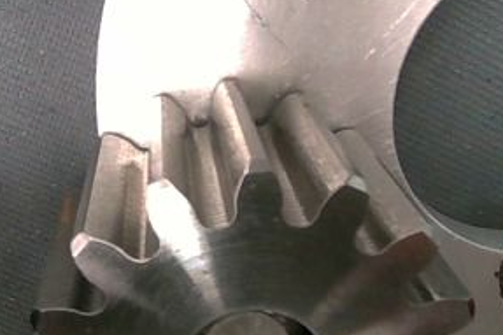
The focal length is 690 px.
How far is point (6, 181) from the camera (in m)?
0.112
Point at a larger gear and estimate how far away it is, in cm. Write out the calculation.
Position in the image: (258, 314)
Edge pixels: (44, 287), (460, 287)
Apparent span = 460 - 44 = 416 px
Physical span: about 4.7 cm
Depth = focal length * physical span / apparent span = 690 * 4.7 / 416 = 7.8 cm
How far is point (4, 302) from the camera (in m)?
0.119
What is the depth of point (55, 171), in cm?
11.1
